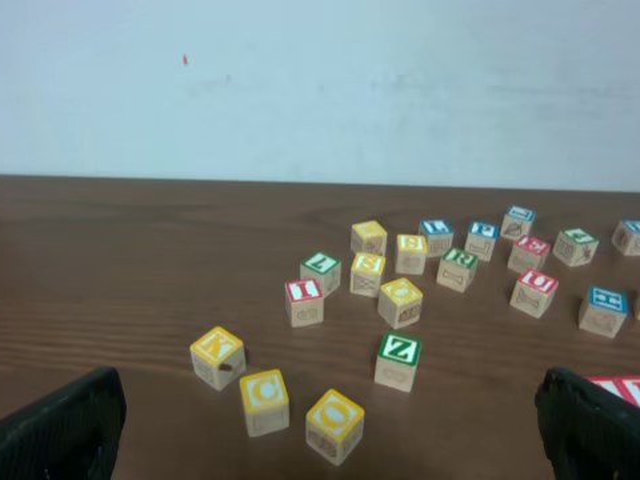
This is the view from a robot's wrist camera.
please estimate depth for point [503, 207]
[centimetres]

58

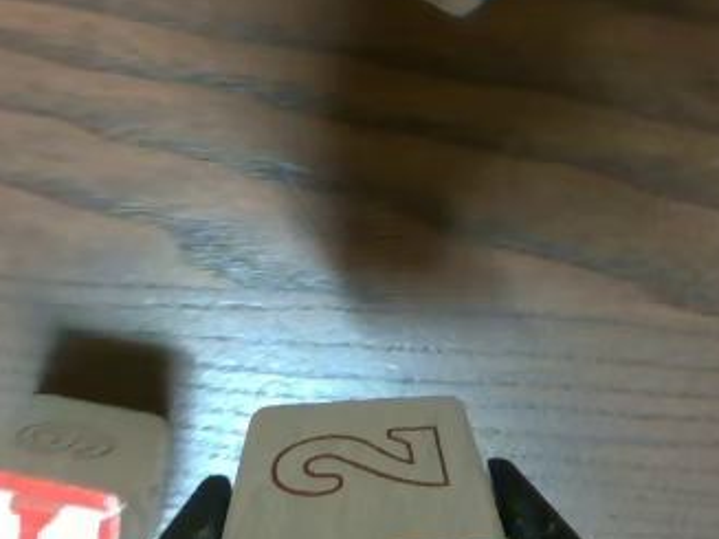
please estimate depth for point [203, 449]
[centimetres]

15

